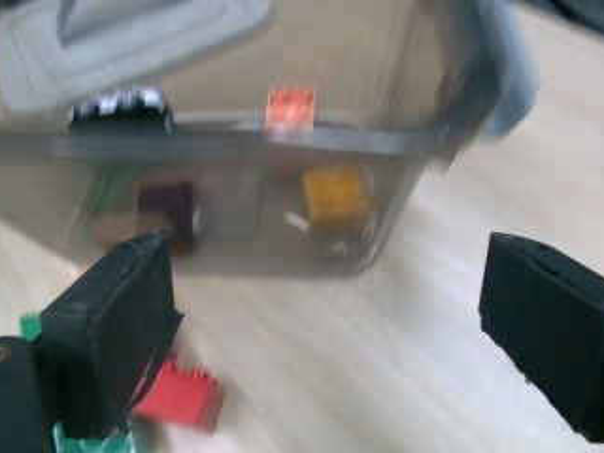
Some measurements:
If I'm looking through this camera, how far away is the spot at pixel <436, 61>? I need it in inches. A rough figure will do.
~6 in
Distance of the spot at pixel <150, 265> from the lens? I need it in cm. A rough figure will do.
~8 cm
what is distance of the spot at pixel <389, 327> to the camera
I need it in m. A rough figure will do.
~0.22 m
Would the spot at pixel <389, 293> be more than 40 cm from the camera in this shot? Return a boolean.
False
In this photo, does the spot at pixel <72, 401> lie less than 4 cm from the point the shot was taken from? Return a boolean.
False
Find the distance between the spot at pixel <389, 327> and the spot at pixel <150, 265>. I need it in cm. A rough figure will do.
~16 cm
